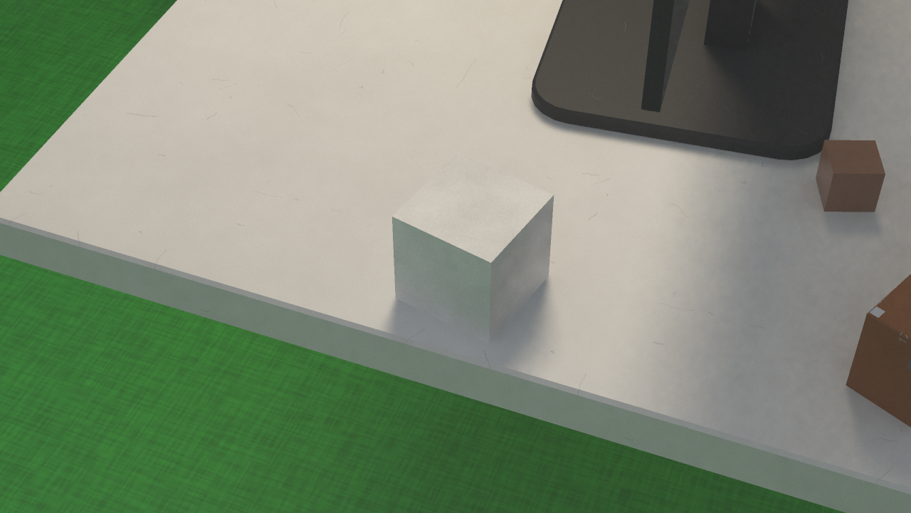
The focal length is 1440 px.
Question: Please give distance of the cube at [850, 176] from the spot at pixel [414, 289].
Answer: 235 mm.

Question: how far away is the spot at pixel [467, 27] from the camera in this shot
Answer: 880 mm.

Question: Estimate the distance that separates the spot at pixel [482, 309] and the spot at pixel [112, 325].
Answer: 1327 mm.

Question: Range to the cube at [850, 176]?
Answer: 745 mm.

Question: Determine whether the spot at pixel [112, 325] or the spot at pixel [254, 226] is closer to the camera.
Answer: The spot at pixel [254, 226].

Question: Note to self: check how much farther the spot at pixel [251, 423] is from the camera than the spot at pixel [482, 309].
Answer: 1121 mm.

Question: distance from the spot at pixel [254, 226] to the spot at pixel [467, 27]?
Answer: 210 mm.

